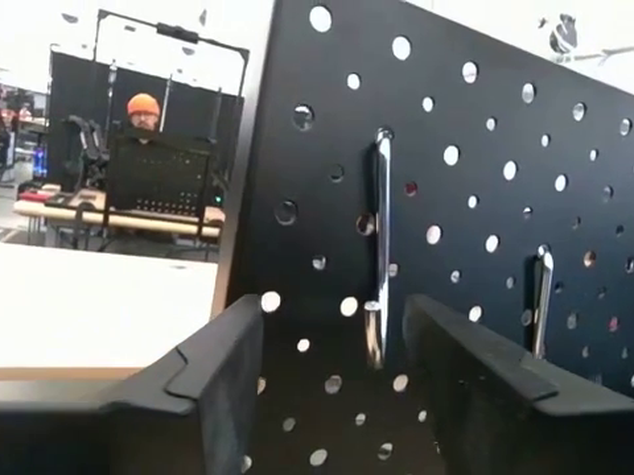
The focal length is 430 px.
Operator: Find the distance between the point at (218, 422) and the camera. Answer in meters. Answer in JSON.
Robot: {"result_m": 0.064}
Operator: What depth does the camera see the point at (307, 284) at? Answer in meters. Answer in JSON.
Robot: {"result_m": 0.122}
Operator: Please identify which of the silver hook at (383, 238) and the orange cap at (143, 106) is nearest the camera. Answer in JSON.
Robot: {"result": "silver hook"}
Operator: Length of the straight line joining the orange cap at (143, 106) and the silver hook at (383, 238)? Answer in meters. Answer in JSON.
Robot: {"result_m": 3.104}
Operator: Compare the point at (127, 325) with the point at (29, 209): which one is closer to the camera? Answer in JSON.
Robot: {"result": "point at (127, 325)"}
